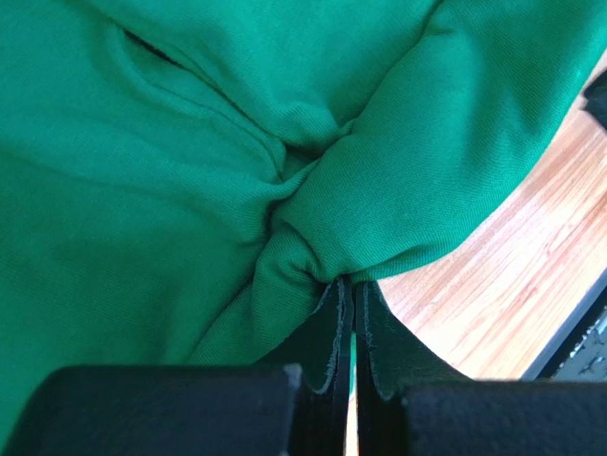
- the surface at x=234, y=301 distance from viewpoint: 15 cm
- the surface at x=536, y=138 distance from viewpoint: 14 cm
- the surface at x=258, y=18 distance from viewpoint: 13 cm
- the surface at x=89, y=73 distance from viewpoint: 12 cm
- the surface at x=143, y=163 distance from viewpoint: 12 cm
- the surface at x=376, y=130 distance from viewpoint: 14 cm
